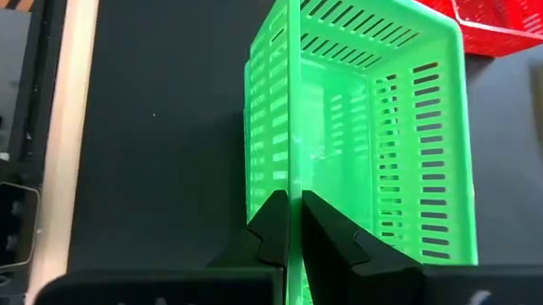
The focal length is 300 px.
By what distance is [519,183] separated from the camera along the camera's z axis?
32.9 centimetres

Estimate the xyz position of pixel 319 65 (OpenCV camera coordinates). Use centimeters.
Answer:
(3.3, -6.1, 21.5)

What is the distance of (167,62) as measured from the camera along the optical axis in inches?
9.51

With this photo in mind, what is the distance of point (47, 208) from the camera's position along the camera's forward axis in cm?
19.1

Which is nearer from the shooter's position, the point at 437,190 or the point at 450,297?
the point at 450,297

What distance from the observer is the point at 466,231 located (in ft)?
0.547

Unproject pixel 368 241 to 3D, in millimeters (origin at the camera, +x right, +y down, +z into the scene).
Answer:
(22, 21, 70)

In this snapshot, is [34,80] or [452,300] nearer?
[452,300]

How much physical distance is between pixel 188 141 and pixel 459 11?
1.174 feet

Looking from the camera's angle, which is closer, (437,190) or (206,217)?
(437,190)

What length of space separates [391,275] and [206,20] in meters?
0.263

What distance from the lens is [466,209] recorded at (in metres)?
0.168

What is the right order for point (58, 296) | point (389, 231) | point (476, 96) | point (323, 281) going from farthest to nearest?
point (476, 96) → point (389, 231) → point (323, 281) → point (58, 296)

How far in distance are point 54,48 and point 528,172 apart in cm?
46.9

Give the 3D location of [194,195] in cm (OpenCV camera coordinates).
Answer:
(-5.6, 3.1, 22.2)

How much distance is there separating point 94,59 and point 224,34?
10.4 centimetres

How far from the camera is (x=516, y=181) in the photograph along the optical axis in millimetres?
328

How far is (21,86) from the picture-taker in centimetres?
20.3

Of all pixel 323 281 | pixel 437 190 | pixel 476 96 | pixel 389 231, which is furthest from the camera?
pixel 476 96

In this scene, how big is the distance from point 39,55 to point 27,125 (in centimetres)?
5.2

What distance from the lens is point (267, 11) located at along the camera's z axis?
28.3 cm

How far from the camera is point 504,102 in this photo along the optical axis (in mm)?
356

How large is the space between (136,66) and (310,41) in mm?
133
